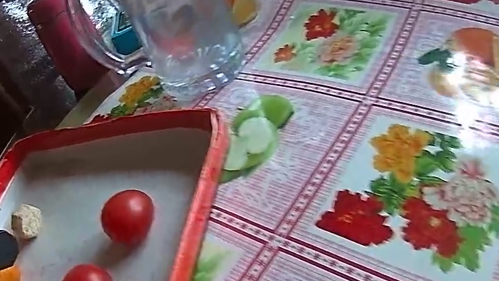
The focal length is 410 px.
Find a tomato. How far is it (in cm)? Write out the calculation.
Position in the image: (127, 216)
Opposite edges: (127, 190), (127, 244)
Span in the image = 244 − 190 = 54 px
True span ≈ 3.2 cm
Distance from the camera = focal length × true span ÷ span in the image = 410 × 3.2 ÷ 54 = 24.3 cm
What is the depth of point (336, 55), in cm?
30.6
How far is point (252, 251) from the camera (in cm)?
21.9
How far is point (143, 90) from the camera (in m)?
0.365
